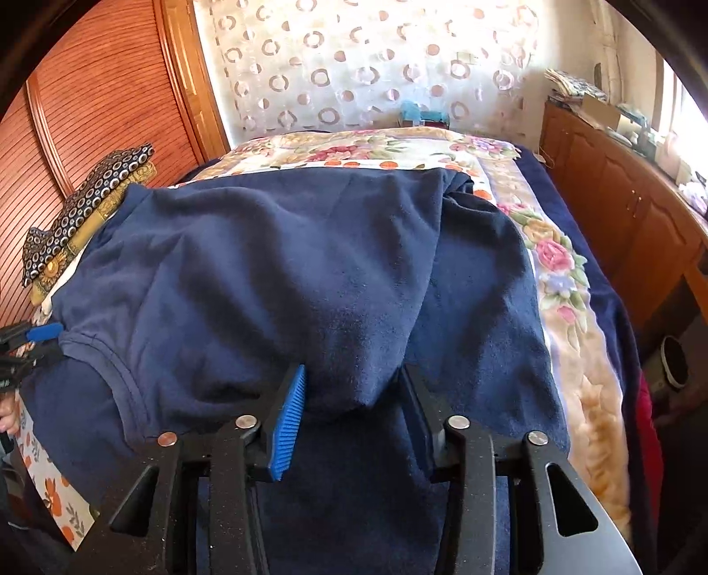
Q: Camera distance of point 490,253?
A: 174 mm
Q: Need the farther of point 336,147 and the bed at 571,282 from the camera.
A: point 336,147
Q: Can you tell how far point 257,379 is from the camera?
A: 129 mm
